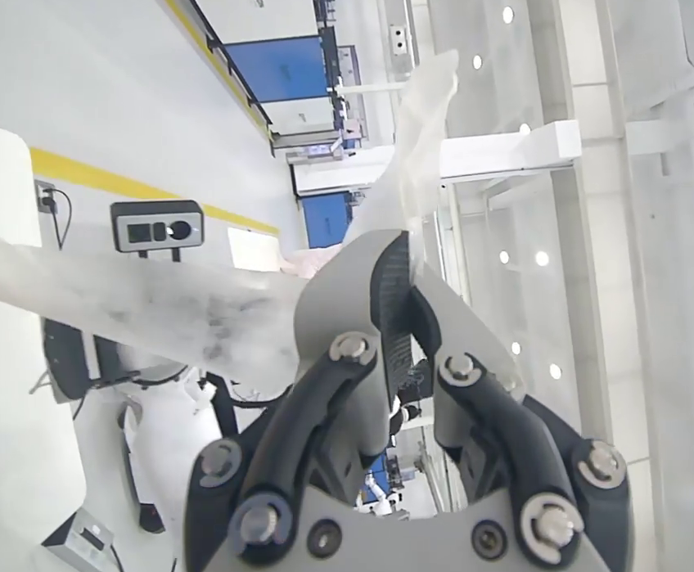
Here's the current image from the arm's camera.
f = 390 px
the spot at pixel <358, 179> behind the spot at pixel <276, 54> (depth) (m): 2.71
the spot at pixel <276, 54> distance from the spot at pixel <33, 51> (m): 2.61
viewer distance to the spot at pixel <92, 104> (m): 1.88
